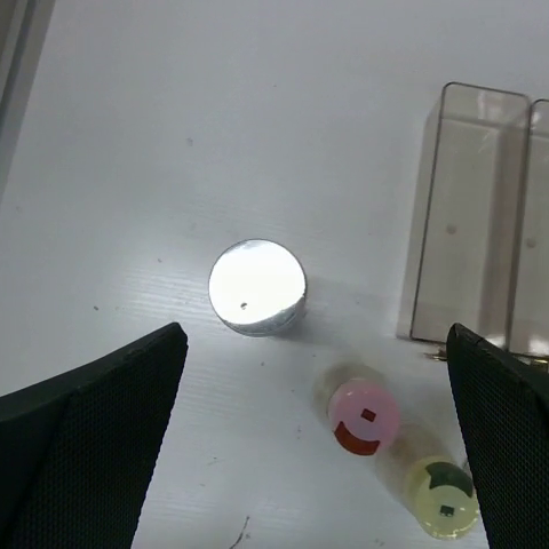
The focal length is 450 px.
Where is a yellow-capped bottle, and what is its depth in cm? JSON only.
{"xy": [416, 468], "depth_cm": 32.2}
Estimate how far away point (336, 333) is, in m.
0.41
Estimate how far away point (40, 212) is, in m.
0.41
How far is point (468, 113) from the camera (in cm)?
44.9
